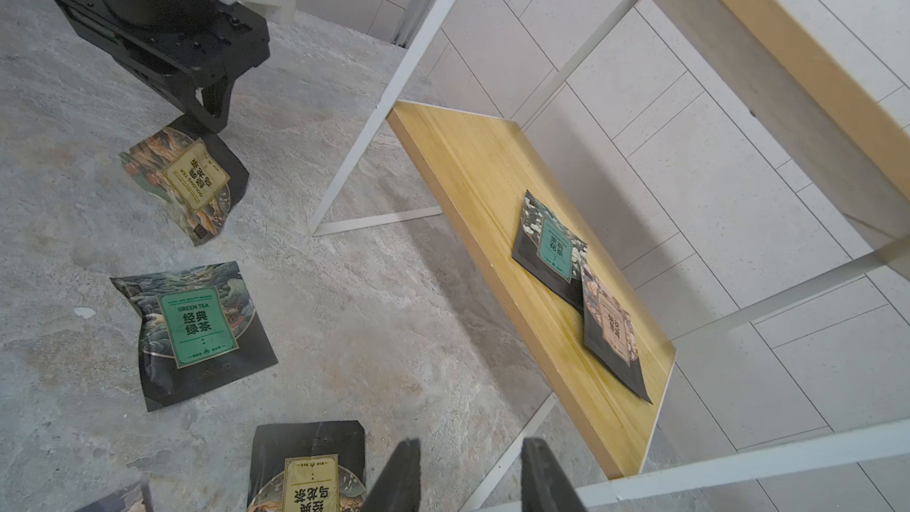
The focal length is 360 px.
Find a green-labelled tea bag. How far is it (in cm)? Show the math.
Pixel: (197, 326)
Endpoints: (180, 271), (213, 388)
Span in pixels = √((213 − 180)² + (388 − 271)²) = 122 px
True span ≈ 8.7 cm
Distance = focal length × true span / span in pixels = 360 × 8.7 / 122 = 25.7 cm
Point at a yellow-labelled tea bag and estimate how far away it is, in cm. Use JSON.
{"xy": [308, 486], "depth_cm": 24.5}
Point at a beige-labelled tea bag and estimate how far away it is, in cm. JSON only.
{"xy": [185, 178], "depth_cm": 26.9}
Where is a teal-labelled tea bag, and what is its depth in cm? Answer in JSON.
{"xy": [551, 250], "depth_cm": 29.2}
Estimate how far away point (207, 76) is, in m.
0.235
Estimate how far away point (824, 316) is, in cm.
47.1
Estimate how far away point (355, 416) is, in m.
0.294
